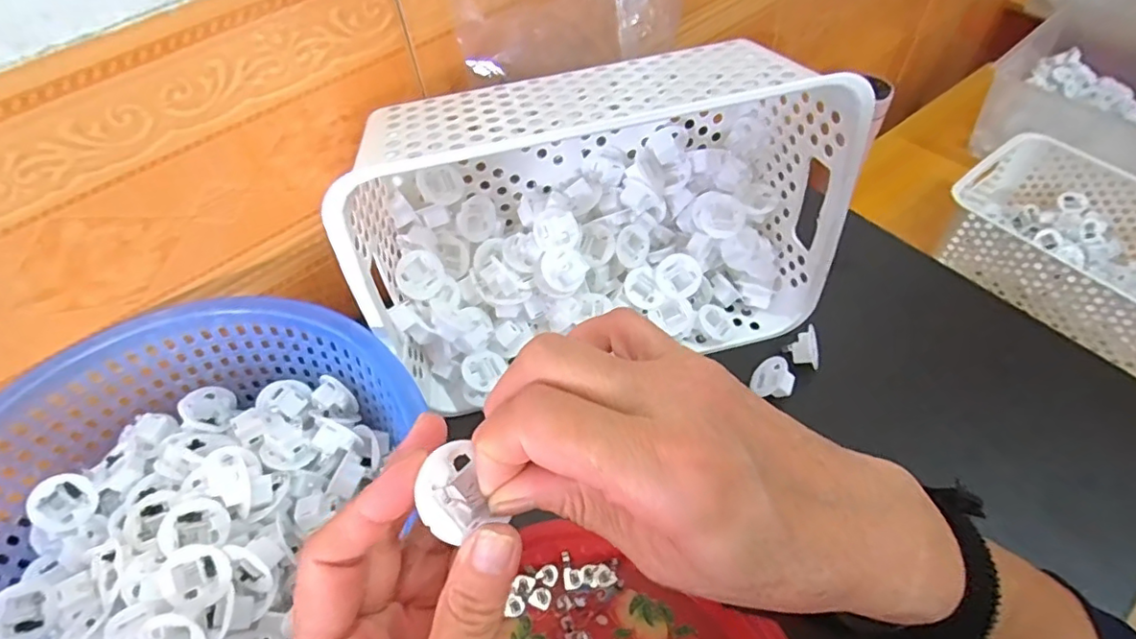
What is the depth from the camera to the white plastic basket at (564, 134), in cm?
39.9
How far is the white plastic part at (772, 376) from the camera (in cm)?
42.2
